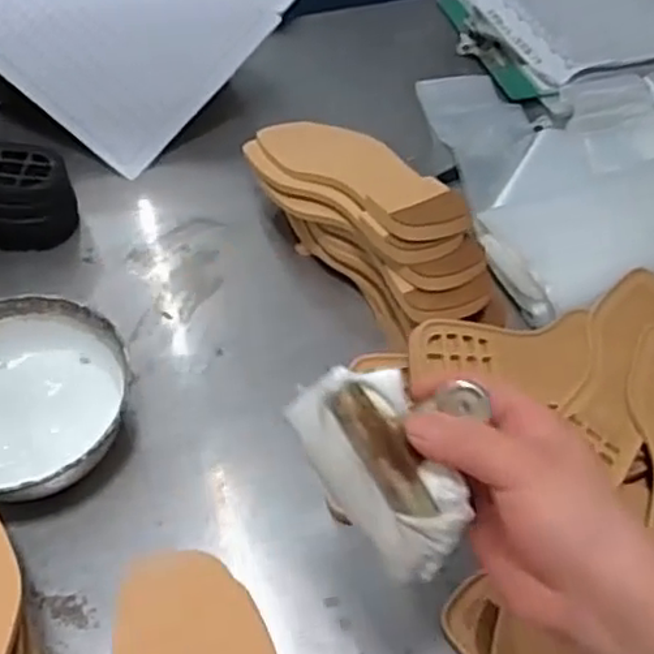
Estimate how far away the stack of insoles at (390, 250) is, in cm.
62.8
